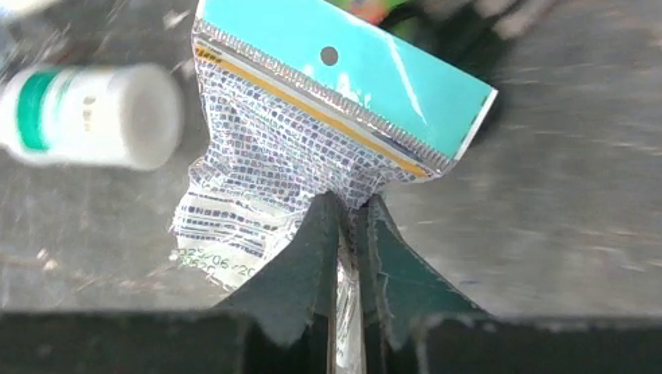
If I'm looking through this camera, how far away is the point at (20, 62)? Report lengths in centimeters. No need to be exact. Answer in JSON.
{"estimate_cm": 29}
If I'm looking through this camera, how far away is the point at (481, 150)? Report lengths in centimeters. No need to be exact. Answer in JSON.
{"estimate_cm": 23}
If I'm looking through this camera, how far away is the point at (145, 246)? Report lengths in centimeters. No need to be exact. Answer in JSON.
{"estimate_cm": 29}
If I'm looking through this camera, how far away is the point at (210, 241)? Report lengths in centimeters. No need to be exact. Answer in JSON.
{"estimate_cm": 16}
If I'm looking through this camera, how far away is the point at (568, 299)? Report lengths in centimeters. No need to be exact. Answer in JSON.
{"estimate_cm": 23}
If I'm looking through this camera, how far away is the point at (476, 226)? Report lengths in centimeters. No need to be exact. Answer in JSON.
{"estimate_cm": 24}
